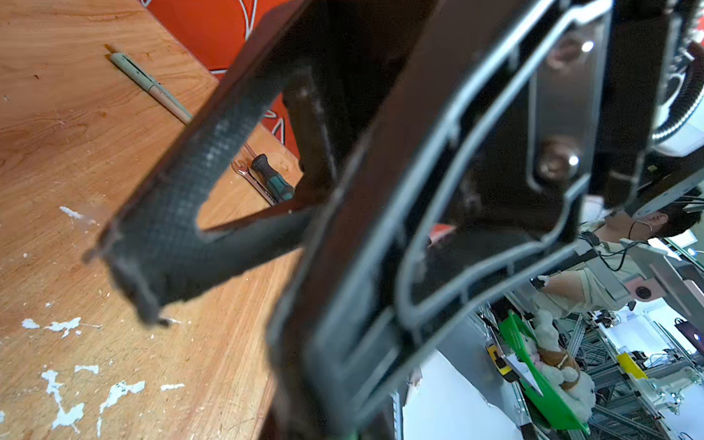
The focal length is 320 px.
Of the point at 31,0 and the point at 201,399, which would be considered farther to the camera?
the point at 31,0

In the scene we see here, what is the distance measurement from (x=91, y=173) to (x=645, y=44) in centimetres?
38.2

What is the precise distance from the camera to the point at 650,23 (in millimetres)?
72

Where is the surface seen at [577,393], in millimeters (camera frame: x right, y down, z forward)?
(761, 548, 1260)

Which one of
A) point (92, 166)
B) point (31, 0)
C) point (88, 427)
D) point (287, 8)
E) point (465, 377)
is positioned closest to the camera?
point (287, 8)

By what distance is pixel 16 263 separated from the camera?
0.700 feet

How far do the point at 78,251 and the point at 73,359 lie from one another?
8.0 centimetres

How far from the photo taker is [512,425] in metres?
0.700

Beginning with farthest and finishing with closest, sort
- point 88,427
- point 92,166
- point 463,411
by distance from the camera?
point 463,411 → point 92,166 → point 88,427

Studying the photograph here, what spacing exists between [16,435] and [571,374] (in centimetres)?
147.9

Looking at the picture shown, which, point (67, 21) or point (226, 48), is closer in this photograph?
point (67, 21)

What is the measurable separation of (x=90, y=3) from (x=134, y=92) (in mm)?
165

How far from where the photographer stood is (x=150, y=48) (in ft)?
1.507

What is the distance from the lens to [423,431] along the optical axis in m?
0.476

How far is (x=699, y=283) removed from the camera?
55.7 cm

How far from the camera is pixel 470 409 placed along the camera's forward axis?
608 mm

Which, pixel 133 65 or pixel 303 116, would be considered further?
pixel 133 65

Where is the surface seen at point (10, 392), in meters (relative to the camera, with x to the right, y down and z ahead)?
(-0.206, 0.097, 0.185)

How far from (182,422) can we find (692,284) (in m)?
0.708

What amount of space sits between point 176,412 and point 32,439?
0.283 ft

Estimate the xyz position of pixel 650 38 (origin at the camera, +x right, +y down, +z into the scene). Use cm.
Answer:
(6.3, -3.7, 7.3)

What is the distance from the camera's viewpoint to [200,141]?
5.7 cm

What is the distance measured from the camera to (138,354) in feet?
0.815
